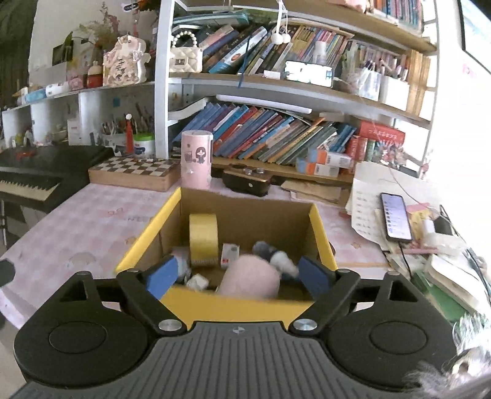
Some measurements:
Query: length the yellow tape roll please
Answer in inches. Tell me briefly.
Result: close to 3.3 inches
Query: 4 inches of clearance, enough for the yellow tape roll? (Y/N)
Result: Y.
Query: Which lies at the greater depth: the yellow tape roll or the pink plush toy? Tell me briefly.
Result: The yellow tape roll is the more distant one.
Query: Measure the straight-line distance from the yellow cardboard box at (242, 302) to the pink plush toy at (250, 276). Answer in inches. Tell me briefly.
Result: roughly 3.6 inches
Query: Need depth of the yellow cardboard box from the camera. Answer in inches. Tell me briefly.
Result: 7.7 inches.
